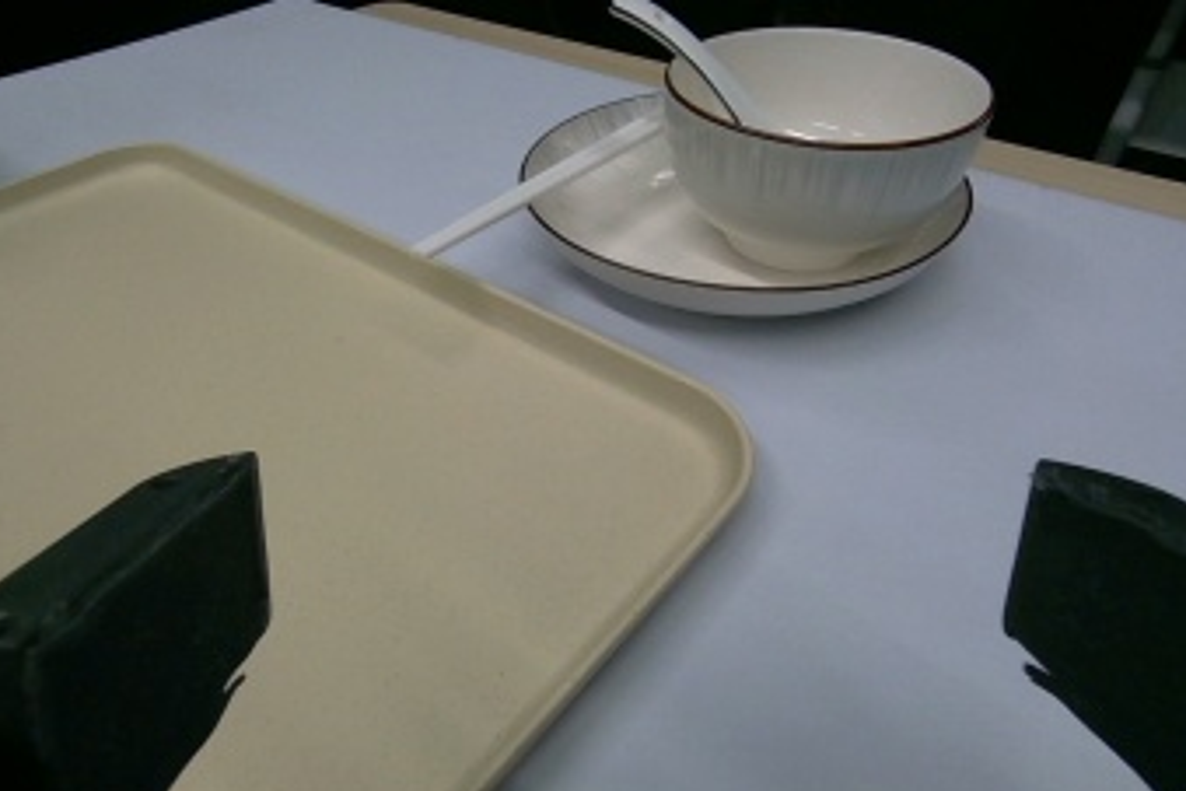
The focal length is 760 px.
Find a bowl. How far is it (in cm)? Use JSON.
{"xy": [820, 187], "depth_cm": 24.3}
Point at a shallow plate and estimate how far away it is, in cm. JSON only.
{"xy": [617, 218], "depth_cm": 33.4}
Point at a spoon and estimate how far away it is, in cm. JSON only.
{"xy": [680, 47], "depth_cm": 28.7}
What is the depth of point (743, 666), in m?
0.186
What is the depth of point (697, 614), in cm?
19.8
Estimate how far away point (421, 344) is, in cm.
28.1
